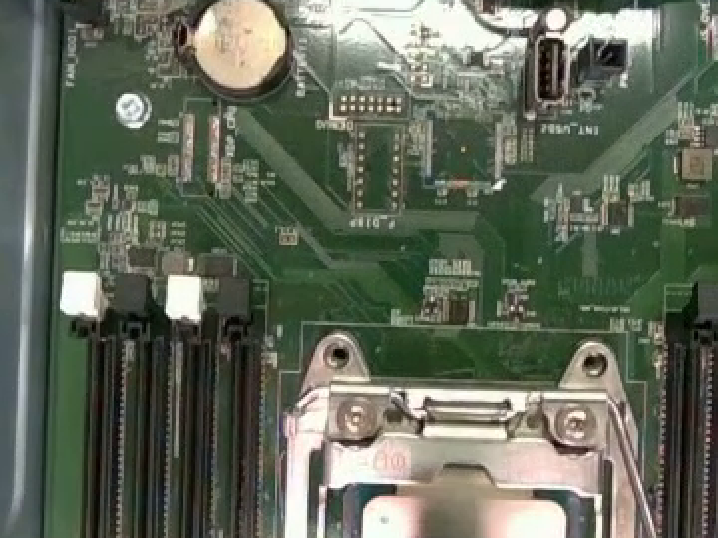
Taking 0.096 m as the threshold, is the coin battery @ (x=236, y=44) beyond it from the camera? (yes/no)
yes

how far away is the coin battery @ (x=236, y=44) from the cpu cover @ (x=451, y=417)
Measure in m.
0.091 m

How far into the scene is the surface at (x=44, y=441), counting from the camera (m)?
0.174 m

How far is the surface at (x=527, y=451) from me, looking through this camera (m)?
0.164 m

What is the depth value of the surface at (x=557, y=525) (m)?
0.162 m

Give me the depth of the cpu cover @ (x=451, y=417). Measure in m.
0.166 m

